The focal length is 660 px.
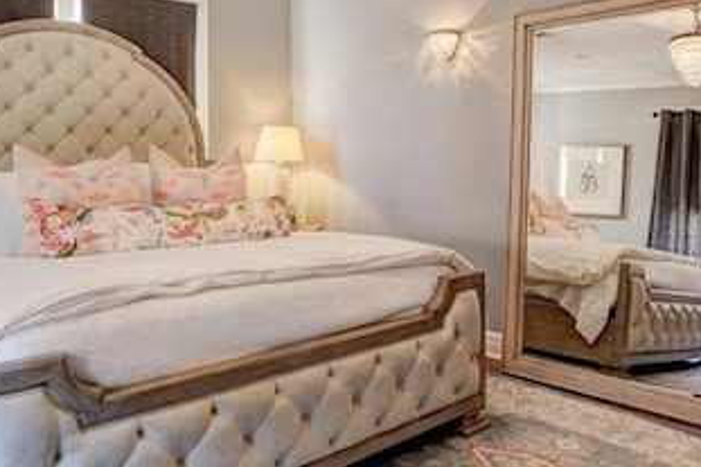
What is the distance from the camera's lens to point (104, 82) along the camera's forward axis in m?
3.80

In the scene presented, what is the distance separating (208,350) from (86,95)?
7.83 feet

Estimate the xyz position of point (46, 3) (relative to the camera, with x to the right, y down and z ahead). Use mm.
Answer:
(-1789, -1349, 3631)

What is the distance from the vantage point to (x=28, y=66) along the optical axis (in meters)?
3.49

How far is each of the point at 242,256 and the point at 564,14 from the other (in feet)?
7.05

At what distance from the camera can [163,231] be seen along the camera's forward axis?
107 inches

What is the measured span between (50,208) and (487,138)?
2399 mm

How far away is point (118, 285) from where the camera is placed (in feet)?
6.04

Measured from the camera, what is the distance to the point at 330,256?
2.47 metres

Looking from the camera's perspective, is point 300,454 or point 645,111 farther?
point 645,111

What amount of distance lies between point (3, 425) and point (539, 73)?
9.92 ft

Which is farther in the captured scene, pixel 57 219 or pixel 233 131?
pixel 233 131

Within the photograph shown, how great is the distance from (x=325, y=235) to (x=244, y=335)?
121 cm

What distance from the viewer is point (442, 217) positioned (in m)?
4.11

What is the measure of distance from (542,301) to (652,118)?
3.54 ft

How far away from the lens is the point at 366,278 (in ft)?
8.06

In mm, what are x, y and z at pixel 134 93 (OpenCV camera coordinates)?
(-1352, -875, 3952)

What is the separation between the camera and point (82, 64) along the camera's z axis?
12.2ft

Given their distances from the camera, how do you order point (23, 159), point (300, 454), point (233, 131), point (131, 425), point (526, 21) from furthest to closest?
1. point (233, 131)
2. point (526, 21)
3. point (23, 159)
4. point (300, 454)
5. point (131, 425)

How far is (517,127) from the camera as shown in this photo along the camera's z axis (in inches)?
143

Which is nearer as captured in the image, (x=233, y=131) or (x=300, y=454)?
(x=300, y=454)

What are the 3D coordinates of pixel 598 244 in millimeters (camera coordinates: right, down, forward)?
(1223, 37, 3396)

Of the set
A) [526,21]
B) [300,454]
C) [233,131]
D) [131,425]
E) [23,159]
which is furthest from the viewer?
[233,131]
